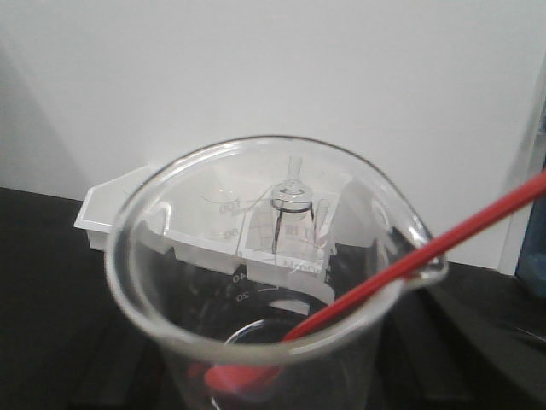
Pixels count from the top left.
1. Is the camera closer to the slim red stir stick at pixel (409, 264) than to the spot at pixel (46, 175)? Reply YES or NO.
YES
2. What is the depth value of the spot at pixel (21, 45)? Roughly is fine.
That's 92 cm.
3. Depth reading at the spot at pixel (521, 23)? Roughly is fine.
That's 65 cm.
